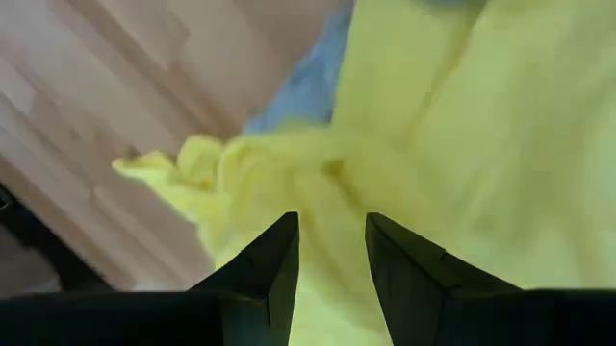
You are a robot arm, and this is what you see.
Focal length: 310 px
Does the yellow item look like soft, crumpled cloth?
Yes, it does.
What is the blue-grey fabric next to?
The yellow cloth.
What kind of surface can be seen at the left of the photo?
It is a light brown surface that looks like wood.
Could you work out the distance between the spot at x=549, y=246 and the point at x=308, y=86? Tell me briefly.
Estimated: 15.4 centimetres.
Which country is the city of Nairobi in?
Kenya.
